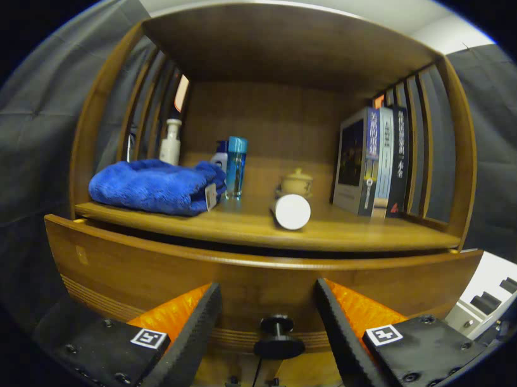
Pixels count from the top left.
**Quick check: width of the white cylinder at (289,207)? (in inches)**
That'd be about 1.7 inches.

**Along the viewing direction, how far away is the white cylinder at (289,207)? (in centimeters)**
The white cylinder at (289,207) sits about 22.2 centimeters away.

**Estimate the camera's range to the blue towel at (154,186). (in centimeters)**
It's 20.9 centimeters away.

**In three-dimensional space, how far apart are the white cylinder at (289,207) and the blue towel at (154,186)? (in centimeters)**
I get 15.5 centimeters.

